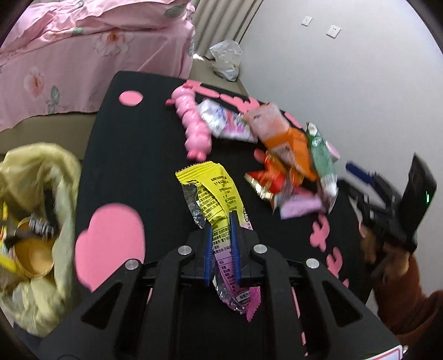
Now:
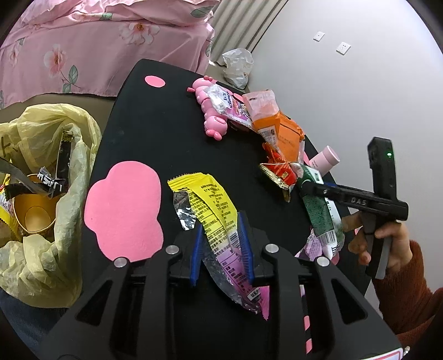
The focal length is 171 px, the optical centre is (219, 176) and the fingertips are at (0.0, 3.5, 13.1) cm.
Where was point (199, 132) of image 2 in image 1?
[181, 153]
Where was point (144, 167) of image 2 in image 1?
[125, 208]
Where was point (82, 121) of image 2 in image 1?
[58, 161]
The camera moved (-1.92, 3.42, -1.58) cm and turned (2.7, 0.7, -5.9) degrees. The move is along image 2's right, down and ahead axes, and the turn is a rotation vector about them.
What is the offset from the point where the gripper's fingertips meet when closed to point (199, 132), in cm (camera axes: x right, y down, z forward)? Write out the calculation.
Match in image 1: (181, 153)
Lens distortion: small
Corrected for the turn = (181, 153) rotated by (-2.7, -0.7, 5.9) degrees = (181, 157)
Disparity in y = 157 - 132 = 25 px
Pixels from centre = 157 - 176 = -19 px
Depth = (focal length * move down - pixels from centre * move ahead) / disparity = (171 * 3.42 - (-19) * (-1.58)) / 25 = (584.82 - 30.02) / 25 = 554.8 / 25 = 22.2 cm
Right of the camera: about -2.7 cm
Down from the camera: about -5.9 cm
Offset = (right, down, depth) - fingertips = (-2.7, -5.9, 22.2) - (0.0, 3.5, 13.1) = (-2.7, -9.4, 9.1) cm
Between the fingers? no
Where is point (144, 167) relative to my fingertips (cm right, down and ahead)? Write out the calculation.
Match in image 1: (125, 208)
Lens distortion: too large to triangulate
Depth: about 14.6 cm
Right of the camera: about -6.9 cm
Down from the camera: about -0.9 cm
Offset = (right, down, depth) - fingertips = (-6.9, -0.9, 14.6) - (0.0, 3.5, 13.1) = (-6.9, -4.4, 1.5) cm
Between the fingers? no
